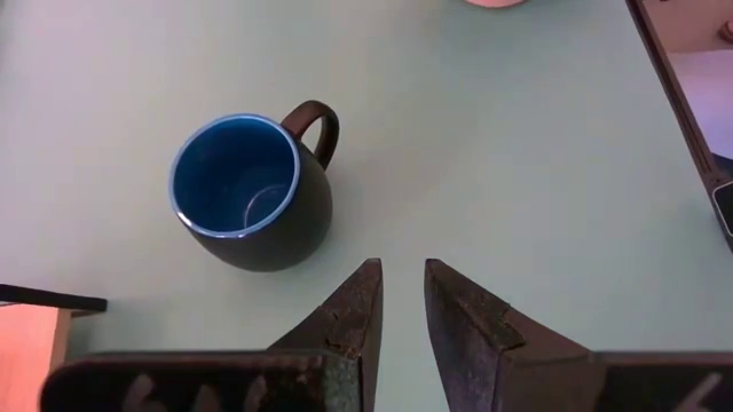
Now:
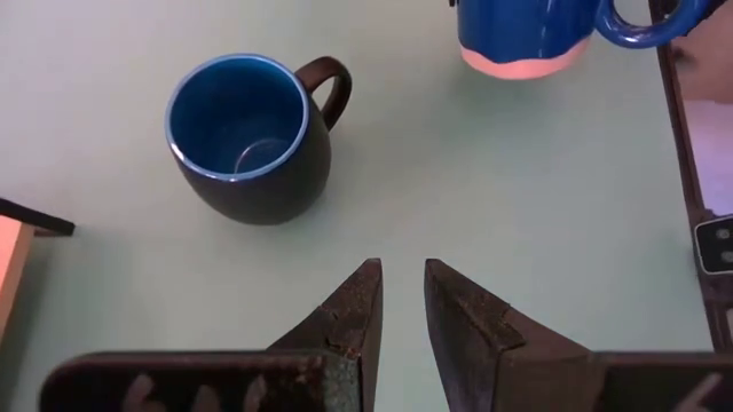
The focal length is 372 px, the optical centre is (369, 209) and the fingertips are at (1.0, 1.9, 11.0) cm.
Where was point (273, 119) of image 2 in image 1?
[269, 169]
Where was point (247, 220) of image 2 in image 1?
[262, 268]
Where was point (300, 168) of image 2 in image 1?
[300, 213]
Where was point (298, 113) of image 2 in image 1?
[290, 161]
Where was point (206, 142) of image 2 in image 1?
[212, 204]
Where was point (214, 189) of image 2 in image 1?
[226, 247]
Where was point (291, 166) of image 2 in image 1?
[291, 213]
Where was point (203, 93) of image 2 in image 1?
[200, 158]
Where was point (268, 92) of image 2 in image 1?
[260, 145]
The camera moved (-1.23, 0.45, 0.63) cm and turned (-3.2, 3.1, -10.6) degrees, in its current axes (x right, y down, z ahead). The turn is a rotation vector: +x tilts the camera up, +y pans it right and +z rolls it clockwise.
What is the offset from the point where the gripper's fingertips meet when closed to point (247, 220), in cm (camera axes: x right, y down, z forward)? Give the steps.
Same point in image 1: (262, 268)
Lens distortion: small
Corrected for the turn = (262, 268) rotated by (3.2, -3.1, 10.6) degrees = (233, 225)
Disparity in x = 233 - 247 = -14 px
Pixels from centre = 233 - 369 = -136 px
Depth = (focal length · move right - pixels from centre · move ahead) / disparity = (372 · (-1.23) - (-136) · 0.63) / (-14) = (-457.56 - (-85.68)) / (-14) = -371.88 / (-14) = 26.6 cm
Right of the camera = (x - centre x) · depth / focal length = (247 - 369) · 26.6 / 372 = -8.7 cm
Down from the camera = (y - centre y) · depth / focal length = (220 - 209) · 26.6 / 372 = 0.8 cm
Offset = (right, down, depth) - fingertips = (-8.7, 0.8, 26.6) - (1.0, 1.9, 11.0) = (-9.7, -1.1, 15.6) cm
Between the fingers? no
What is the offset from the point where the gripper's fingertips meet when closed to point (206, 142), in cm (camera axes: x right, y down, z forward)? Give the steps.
Same point in image 1: (212, 204)
Lens distortion: small
Corrected for the turn = (212, 204) rotated by (3.2, -3.1, 10.6) degrees = (193, 151)
Disparity in x = 193 - 206 = -13 px
Pixels from centre = 193 - 369 = -176 px
Depth = (focal length · move right - pixels from centre · move ahead) / disparity = (372 · (-1.23) - (-176) · 0.63) / (-13) = (-457.56 - (-110.88)) / (-13) = -346.68 / (-13) = 26.7 cm
Right of the camera = (x - centre x) · depth / focal length = (206 - 369) · 26.7 / 372 = -11.7 cm
Down from the camera = (y - centre y) · depth / focal length = (142 - 209) · 26.7 / 372 = -4.8 cm
Offset = (right, down, depth) - fingertips = (-11.7, -4.8, 26.7) - (1.0, 1.9, 11.0) = (-12.7, -6.7, 15.7) cm
Between the fingers? no
